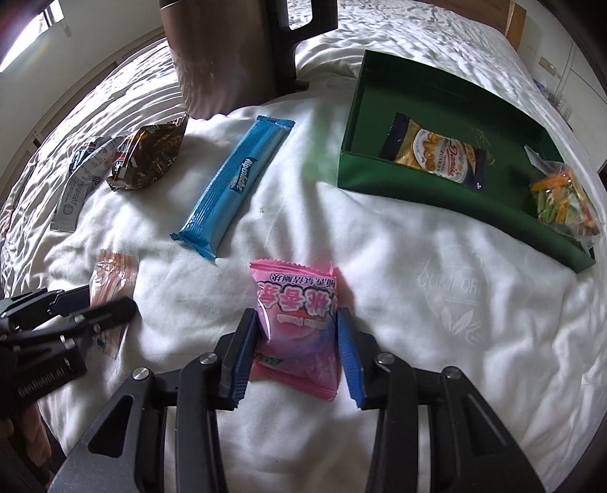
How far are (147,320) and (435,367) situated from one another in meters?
0.169

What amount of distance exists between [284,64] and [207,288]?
0.240 m

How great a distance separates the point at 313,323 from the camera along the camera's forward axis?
0.108 meters

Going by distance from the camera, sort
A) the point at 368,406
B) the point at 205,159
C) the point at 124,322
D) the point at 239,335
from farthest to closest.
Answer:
the point at 205,159, the point at 124,322, the point at 239,335, the point at 368,406

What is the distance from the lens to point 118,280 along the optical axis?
5.21 inches

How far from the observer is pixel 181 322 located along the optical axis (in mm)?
121

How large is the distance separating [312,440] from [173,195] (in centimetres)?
18.3

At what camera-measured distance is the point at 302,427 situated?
91 mm

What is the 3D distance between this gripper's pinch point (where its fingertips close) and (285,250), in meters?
0.040

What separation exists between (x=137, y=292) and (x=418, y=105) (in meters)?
0.310

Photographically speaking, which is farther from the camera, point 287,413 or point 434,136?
point 434,136

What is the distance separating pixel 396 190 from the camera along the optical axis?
136mm

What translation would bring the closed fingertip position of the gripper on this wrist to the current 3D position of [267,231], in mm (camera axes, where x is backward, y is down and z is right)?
(-13, -50, -18)

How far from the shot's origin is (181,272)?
134 mm

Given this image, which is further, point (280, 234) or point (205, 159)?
point (205, 159)

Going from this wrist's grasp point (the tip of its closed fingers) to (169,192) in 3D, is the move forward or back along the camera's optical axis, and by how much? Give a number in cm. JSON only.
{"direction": "forward", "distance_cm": 3.0}

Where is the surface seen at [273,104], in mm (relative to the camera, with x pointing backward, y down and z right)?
(-199, -150, -23)

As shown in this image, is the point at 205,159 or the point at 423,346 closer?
the point at 423,346

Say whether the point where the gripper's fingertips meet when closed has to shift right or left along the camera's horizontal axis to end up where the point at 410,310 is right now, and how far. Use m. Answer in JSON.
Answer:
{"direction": "right", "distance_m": 0.059}

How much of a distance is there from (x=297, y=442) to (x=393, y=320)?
80 millimetres

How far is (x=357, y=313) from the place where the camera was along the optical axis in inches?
4.52

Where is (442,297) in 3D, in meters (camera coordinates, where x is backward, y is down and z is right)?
(-0.110, 0.024, 0.082)

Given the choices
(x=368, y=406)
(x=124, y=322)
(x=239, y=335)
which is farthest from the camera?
(x=124, y=322)

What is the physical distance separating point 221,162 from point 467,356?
0.214 metres

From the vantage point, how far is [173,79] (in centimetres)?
27.4

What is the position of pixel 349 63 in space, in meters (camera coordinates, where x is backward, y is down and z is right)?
(-0.230, -0.256, 0.073)

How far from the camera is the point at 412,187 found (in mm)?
130
